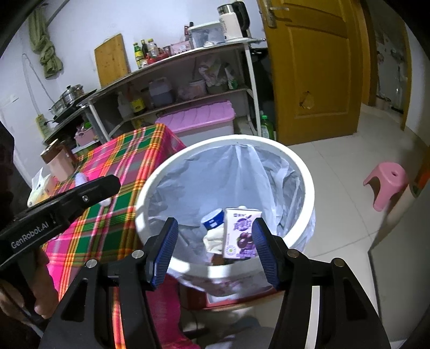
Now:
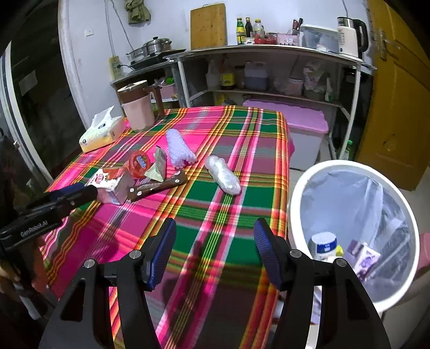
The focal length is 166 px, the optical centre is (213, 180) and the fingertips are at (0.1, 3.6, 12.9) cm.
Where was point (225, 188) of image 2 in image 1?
[101, 203]
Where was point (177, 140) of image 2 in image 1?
[78, 181]
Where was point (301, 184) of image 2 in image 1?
[150, 180]
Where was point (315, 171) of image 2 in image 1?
[167, 163]
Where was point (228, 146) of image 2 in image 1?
[112, 171]
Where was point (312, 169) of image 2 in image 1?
[165, 163]
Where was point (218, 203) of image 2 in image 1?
[100, 215]
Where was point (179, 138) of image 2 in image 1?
[82, 179]
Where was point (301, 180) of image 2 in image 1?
[150, 177]
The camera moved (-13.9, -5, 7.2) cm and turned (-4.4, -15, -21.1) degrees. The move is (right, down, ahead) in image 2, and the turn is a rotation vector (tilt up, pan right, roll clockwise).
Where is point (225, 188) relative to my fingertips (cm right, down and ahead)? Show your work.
Same point in image 1: (101, 203)
Lens distortion: too large to triangulate
Depth: about 20.5 cm
Right of the camera = (x - centre x) * depth / focal length = (225 - 213) * 20.5 / 166 = 1.5 cm
Down from the camera = (y - centre y) * depth / focal length = (188 - 180) * 20.5 / 166 = 1.0 cm
Offset = (right, down, depth) - fingertips = (1.5, 1.0, 20.5) - (0.1, 3.6, 12.9) = (1.4, -2.6, 7.6) cm
Between the fingers? no
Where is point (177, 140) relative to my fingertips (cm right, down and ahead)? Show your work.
Same point in image 1: (78, 181)
Lens distortion: too large to triangulate
Depth: about 27.9 cm
Right of the camera: about -6.4 cm
Down from the camera: about -7.1 cm
Offset = (right, down, depth) - fingertips = (-6.4, -7.1, 27.9) - (0.1, 3.6, 12.9) = (-6.5, -10.7, 15.0) cm
Between the fingers? no
